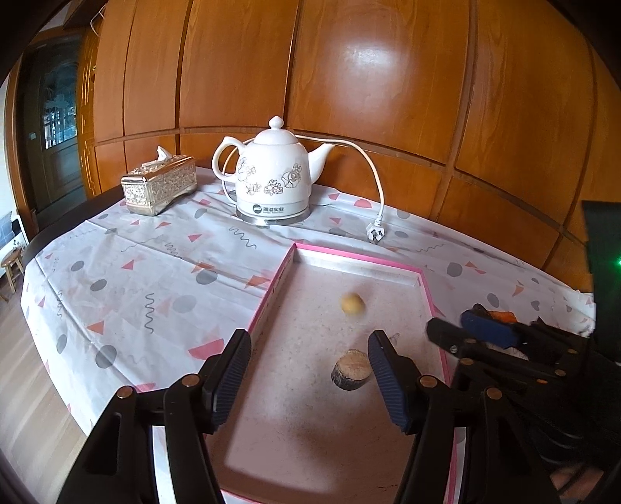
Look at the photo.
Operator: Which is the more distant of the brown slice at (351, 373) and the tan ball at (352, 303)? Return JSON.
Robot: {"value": "tan ball"}
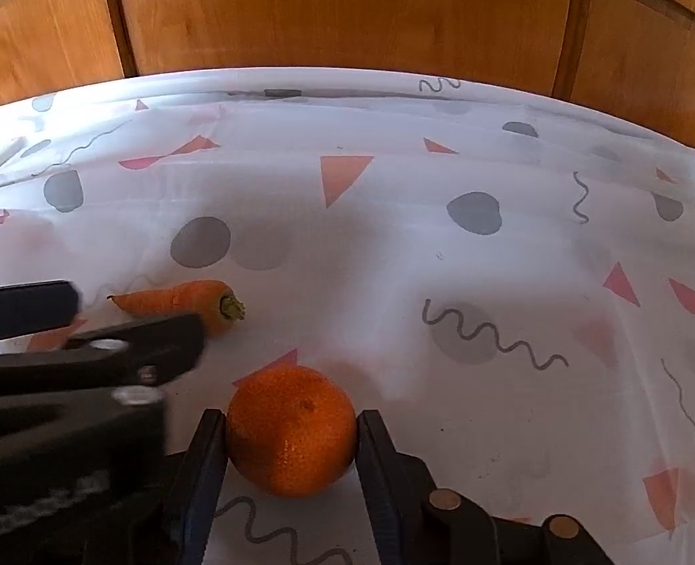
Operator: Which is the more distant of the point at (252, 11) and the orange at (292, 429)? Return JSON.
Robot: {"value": "point at (252, 11)"}
